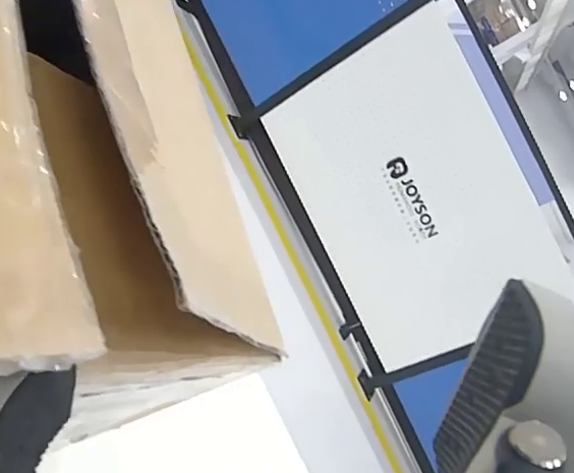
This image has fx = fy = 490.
1. Is point 174,460 located more distant from the camera compared to point 451,56?
no
2. what depth is point 482,148 at
7.1ft
3. is the camera less than 10ft away from point 247,201
yes
4. Say the depth of point 406,16.
7.2ft
5. Find the distance between point 482,148 and point 406,16.
2.2ft
